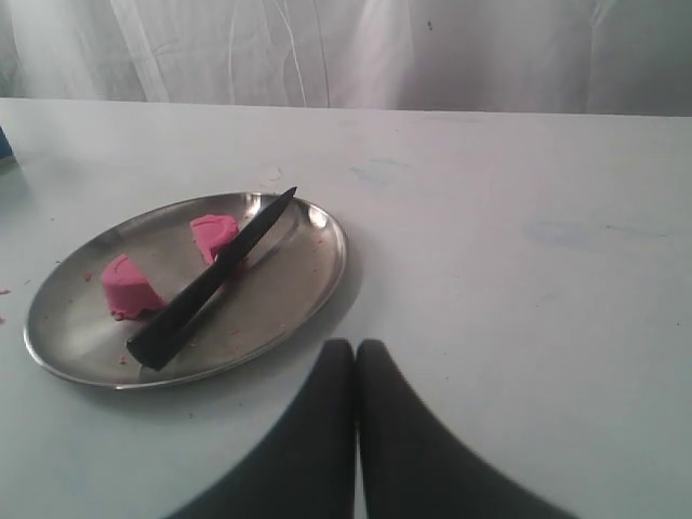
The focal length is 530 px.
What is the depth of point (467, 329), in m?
0.36
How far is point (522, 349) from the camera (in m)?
0.34
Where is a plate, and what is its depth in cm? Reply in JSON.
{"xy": [292, 273], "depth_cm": 43.3}
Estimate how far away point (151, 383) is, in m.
0.34
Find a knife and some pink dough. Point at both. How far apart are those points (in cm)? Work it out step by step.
Knife: at (152, 345), depth ~ 35.1 cm
Pink dough: at (131, 294), depth ~ 41.1 cm
Gap in the image plane ~ 4.6 cm
Depth gap = 41.1 - 35.1 = 6.0 cm
Straight-line distance = sqrt(gap in the image plane**2 + depth gap**2) = sqrt(4.6**2 + 6.0**2) = 7.6 cm
